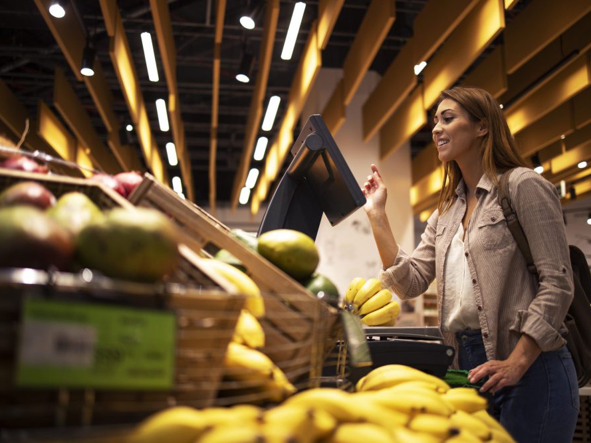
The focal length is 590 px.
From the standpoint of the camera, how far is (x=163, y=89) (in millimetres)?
9355

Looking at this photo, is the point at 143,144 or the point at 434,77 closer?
the point at 434,77

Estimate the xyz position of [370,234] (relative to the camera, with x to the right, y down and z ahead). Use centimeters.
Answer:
(100, 18, 783)

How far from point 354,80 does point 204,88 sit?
3804 mm

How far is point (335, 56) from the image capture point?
26.7 feet

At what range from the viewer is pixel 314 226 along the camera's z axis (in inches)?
79.4

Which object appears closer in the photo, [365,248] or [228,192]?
[365,248]

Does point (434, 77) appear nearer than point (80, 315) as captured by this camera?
No

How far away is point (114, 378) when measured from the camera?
629mm

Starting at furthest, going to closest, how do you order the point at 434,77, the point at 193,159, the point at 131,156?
the point at 193,159 > the point at 131,156 > the point at 434,77

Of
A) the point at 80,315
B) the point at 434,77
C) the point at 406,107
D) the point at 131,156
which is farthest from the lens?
the point at 131,156

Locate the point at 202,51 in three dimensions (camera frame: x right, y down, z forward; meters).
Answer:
(-1.27, -2.32, 8.06)

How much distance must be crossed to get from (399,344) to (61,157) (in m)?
7.66

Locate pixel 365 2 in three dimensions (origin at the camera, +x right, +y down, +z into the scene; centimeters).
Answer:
(85, -264, 709)

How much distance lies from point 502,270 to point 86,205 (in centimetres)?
138

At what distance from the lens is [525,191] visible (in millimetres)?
1888

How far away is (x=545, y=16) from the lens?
192 inches

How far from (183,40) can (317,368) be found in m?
7.52

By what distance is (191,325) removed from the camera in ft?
2.40

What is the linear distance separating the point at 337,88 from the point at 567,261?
5.87 m

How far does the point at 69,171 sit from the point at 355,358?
7.97 meters

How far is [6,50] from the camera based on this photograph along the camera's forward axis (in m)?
7.90

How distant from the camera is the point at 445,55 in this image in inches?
228
